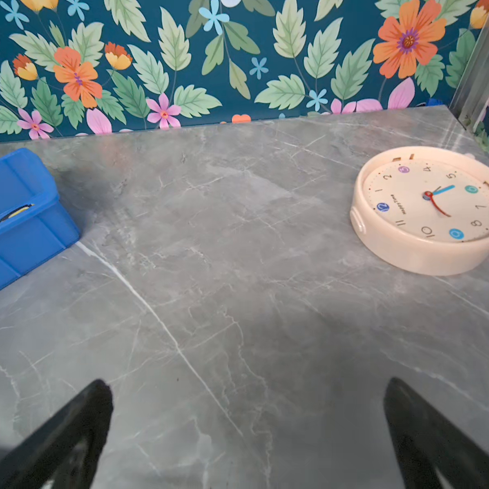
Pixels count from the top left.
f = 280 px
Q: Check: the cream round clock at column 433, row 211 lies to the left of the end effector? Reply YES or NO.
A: NO
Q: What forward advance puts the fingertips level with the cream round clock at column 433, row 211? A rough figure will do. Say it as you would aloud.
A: six inches
